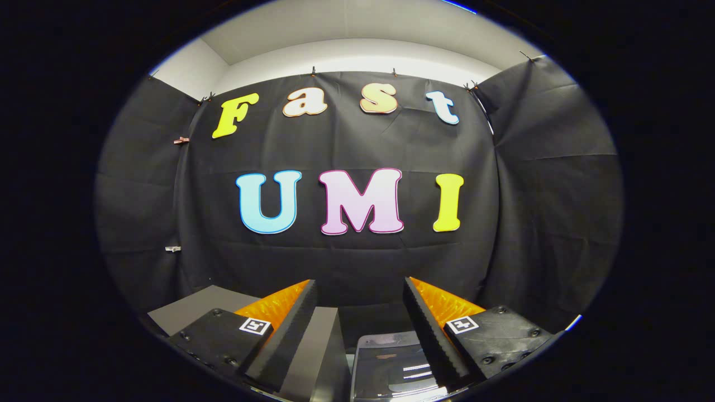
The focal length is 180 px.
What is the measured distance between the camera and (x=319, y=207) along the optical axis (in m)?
0.789

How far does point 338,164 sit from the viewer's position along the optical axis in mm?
800

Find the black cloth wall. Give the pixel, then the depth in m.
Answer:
(357, 262), 0.793 m

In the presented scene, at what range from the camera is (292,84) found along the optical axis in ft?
2.579

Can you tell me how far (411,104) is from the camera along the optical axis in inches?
32.94

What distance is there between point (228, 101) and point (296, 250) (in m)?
1.173

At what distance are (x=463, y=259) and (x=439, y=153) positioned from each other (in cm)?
64.9

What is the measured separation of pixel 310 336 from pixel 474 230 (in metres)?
0.920

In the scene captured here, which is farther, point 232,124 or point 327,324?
point 232,124

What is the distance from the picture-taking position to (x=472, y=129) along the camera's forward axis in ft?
2.814

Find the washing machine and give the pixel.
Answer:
[391, 362]

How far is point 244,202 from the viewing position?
0.753 meters

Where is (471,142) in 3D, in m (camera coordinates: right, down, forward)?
(0.634, -0.438, 0.856)

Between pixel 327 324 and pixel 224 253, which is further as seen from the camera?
pixel 224 253

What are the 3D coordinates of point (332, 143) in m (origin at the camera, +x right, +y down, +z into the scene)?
(-0.135, -0.352, 0.801)

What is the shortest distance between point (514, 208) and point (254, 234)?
134.0cm

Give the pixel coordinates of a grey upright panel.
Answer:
(318,352)

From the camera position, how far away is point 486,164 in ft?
2.783

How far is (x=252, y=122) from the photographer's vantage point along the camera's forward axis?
29.91 inches

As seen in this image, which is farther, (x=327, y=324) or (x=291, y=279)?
(x=291, y=279)
